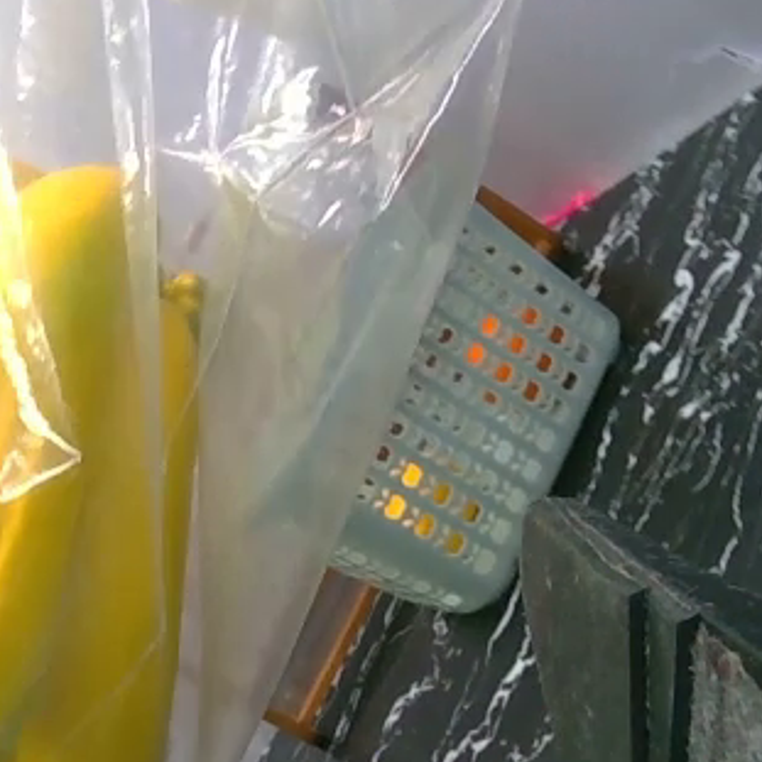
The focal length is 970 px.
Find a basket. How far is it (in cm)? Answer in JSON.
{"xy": [518, 349], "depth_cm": 61.9}
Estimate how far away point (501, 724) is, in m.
0.537
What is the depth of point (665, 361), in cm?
59.3
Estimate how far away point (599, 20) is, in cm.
73.9
